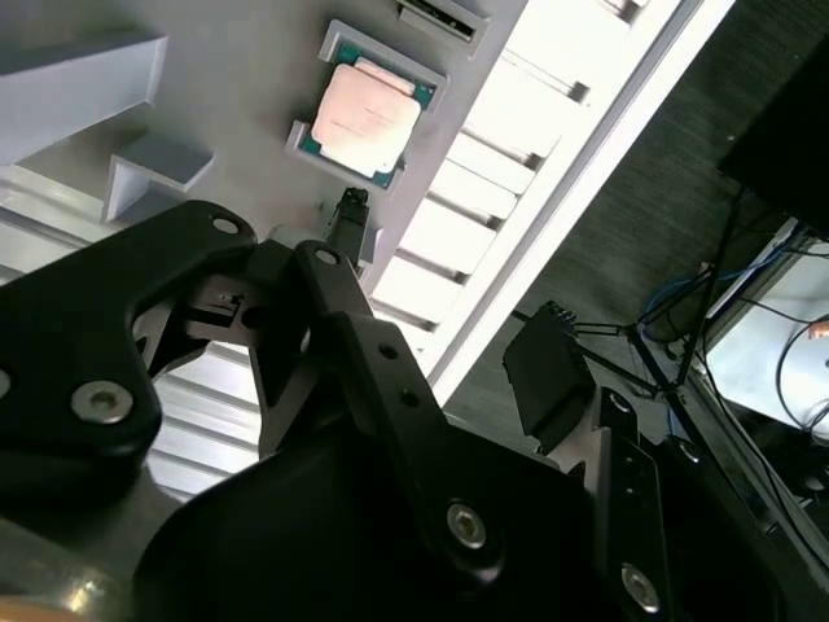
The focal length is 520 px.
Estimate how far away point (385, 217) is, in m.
0.28
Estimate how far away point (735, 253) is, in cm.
122.2
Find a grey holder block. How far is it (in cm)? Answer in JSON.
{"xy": [157, 165], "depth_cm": 23.5}
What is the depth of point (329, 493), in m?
0.07
